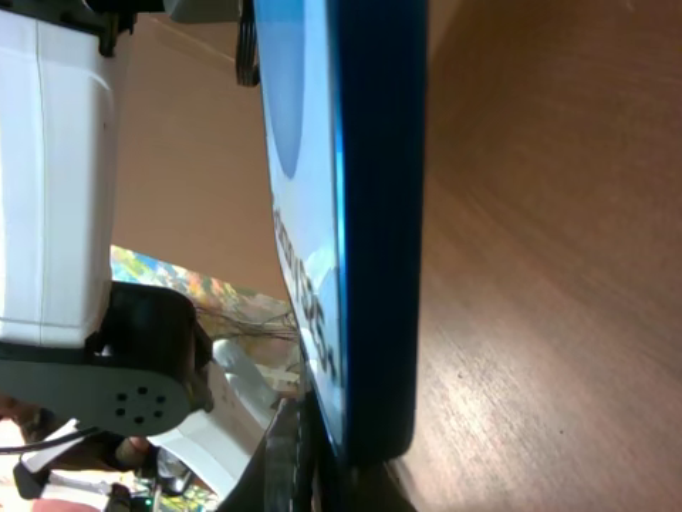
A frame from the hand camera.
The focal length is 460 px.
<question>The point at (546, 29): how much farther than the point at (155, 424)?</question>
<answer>Behind the point at (155, 424), at a greater camera distance, sits the point at (546, 29), by 0.27 meters.</answer>
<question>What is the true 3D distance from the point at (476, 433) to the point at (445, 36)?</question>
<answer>The actual distance between the point at (476, 433) and the point at (445, 36) is close to 0.66 meters.</answer>
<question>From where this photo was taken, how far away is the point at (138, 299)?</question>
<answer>From the lens, the point at (138, 299) is about 0.33 meters away.</answer>
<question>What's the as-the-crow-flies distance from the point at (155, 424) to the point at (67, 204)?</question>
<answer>The vector from the point at (155, 424) to the point at (67, 204) has a length of 0.16 meters.</answer>
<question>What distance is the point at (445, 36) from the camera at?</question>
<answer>The photo places the point at (445, 36) at a depth of 0.81 meters.</answer>
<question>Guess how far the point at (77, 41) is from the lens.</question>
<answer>By my estimate, the point at (77, 41) is 0.21 meters from the camera.</answer>
